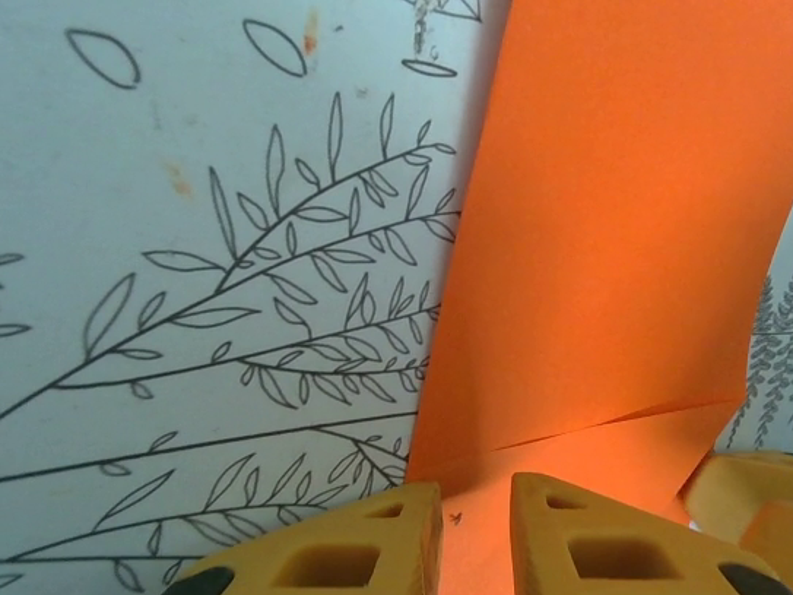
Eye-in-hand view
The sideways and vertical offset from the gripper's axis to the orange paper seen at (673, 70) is 33 millimetres to the right and 64 millimetres up.
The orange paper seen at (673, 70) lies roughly 79 millimetres from the fingertips.
